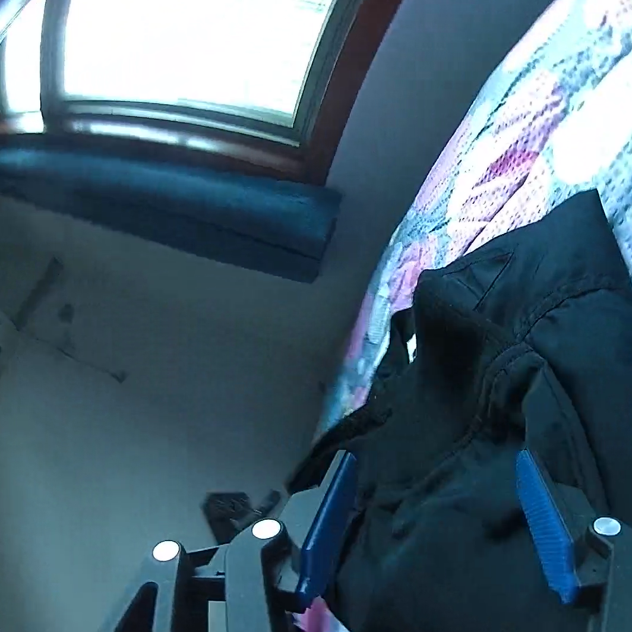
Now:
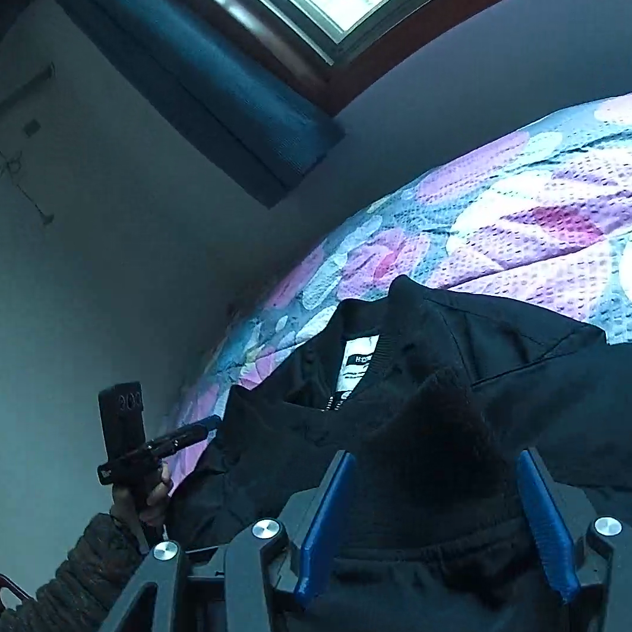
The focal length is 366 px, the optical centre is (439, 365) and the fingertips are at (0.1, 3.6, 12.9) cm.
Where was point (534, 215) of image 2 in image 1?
[492, 171]
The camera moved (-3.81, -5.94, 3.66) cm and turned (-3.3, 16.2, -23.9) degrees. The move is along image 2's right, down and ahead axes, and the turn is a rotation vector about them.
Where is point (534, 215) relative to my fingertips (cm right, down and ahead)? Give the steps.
Same point in image 1: (492, 171)
Lens distortion: too large to triangulate
Depth by eye ~ 27.2 cm
Right of the camera ~ 7.7 cm
Down from the camera ~ -12.2 cm
From the fingertips = (right, down, depth) - fingertips = (7.7, -12.2, 27.2) - (0.1, 3.6, 12.9) = (7.6, -15.8, 14.3) cm
If I closed now, would that point be between the fingertips? no
